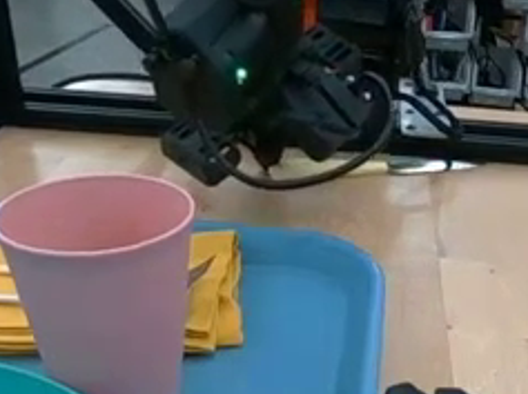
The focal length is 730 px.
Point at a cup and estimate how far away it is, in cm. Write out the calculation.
Position in the image: (94, 230)
Opposite edges: (79, 390), (96, 177)
Span in pixels = sqrt((96 - 79)**2 + (390 - 177)**2) = 214 px
True span ~ 10.2 cm
Distance from the camera = focal length * true span / span in pixels = 730 * 10.2 / 214 = 34.8 cm
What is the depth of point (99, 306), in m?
0.300
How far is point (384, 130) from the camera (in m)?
0.580
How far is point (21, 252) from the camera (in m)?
0.285
